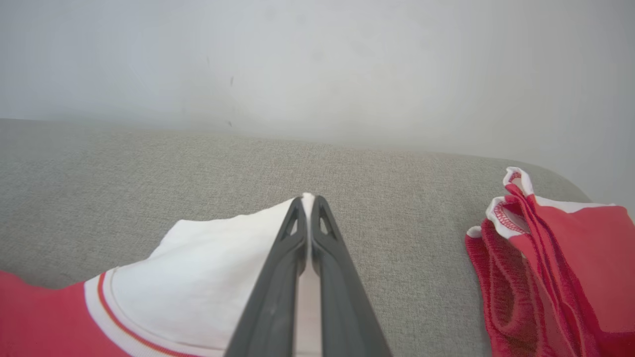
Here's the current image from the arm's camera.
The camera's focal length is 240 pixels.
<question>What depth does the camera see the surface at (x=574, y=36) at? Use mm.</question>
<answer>310 mm</answer>
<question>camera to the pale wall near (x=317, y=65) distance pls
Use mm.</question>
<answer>387 mm</answer>
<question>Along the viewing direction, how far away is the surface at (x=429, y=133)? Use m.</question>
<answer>0.447 m</answer>
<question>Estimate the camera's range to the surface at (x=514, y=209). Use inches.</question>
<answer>6.6 in</answer>
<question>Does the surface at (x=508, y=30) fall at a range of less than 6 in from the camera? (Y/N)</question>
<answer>N</answer>
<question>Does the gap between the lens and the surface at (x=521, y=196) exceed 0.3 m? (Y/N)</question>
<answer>N</answer>
